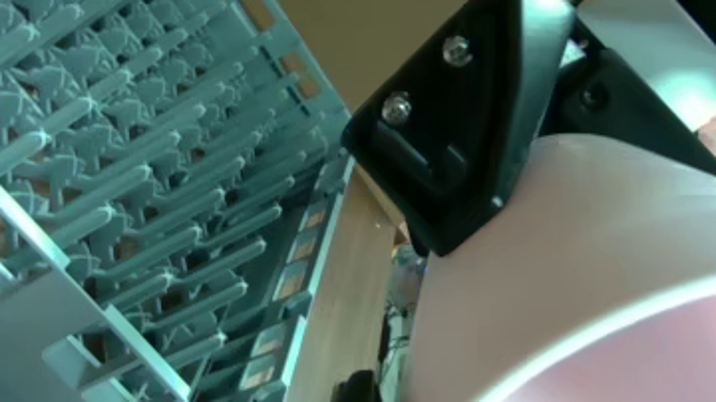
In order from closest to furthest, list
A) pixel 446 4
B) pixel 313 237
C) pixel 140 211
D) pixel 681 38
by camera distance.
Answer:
1. pixel 681 38
2. pixel 140 211
3. pixel 313 237
4. pixel 446 4

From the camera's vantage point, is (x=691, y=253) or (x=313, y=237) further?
(x=313, y=237)

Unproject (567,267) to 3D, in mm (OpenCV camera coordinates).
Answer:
(24, 8, 73)

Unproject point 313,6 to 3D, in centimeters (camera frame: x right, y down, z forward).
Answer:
(-6.0, -26.6, 87.8)

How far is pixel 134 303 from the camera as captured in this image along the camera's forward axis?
0.44 metres

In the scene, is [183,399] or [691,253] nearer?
[691,253]

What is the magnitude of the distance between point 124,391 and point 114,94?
0.876ft

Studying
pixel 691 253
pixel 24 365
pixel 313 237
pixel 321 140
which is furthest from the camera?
pixel 321 140

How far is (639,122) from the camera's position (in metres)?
0.16

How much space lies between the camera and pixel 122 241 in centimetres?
48.4

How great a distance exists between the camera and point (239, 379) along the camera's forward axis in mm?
454

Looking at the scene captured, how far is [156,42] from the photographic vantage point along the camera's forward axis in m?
0.60

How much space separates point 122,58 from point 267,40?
180 millimetres

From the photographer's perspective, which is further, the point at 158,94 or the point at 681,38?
the point at 158,94

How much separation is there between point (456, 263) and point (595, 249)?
0.03 m

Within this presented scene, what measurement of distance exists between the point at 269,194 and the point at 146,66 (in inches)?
6.10

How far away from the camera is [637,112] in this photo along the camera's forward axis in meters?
0.16

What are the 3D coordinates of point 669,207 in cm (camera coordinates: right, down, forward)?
(3.9, 0.1, 7.8)

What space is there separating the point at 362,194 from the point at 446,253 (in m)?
0.87

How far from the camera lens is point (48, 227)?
438mm

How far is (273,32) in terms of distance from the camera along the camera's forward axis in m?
0.71

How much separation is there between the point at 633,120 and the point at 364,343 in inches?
25.65

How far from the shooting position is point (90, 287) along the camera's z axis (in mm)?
446
